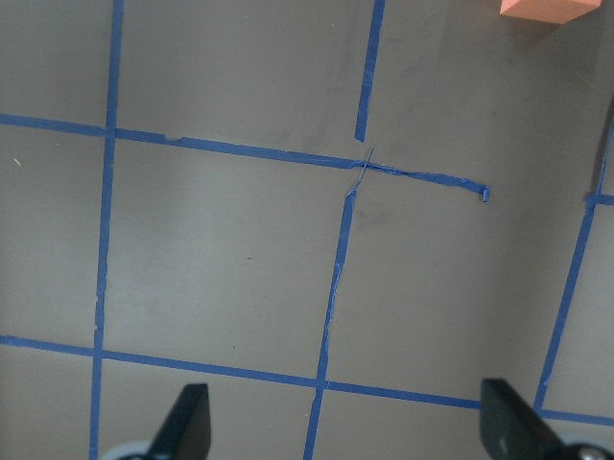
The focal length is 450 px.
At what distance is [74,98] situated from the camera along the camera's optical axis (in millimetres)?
435

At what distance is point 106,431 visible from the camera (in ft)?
1.650

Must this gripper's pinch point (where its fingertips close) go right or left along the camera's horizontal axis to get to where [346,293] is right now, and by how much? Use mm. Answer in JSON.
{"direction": "right", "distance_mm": 28}

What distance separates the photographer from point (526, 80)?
419 millimetres

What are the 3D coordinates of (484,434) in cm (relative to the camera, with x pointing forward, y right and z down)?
(14.4, 5.7, 6.6)

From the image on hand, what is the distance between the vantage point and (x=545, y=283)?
0.456 m

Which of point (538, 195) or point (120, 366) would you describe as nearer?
point (538, 195)

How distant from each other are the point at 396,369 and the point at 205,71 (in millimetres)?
362

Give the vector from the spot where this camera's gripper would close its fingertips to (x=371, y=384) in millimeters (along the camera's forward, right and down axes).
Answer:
(322, 57, 108)

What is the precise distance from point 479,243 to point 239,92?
0.281 meters

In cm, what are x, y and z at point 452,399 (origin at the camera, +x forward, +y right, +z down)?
(48.3, 15.7, 18.2)

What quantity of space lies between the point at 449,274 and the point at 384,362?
117mm

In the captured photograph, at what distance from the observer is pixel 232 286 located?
46.6 cm

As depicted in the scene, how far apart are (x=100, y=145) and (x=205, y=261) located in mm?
155

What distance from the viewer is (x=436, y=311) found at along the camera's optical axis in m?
0.465

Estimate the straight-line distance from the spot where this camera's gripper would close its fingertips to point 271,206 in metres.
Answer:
0.305

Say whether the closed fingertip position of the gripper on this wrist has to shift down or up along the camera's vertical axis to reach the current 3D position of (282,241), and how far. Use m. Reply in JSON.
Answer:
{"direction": "up", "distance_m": 0.048}

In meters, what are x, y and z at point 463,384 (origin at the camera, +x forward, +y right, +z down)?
(0.480, 0.168, 0.165)

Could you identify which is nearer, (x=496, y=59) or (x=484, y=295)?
(x=496, y=59)

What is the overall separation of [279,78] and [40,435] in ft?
1.570

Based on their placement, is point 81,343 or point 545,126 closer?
point 545,126

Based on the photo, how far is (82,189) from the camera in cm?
45.1

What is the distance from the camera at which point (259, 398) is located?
490mm

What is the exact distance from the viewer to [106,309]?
0.475m

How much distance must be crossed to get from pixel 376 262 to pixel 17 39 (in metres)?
0.413
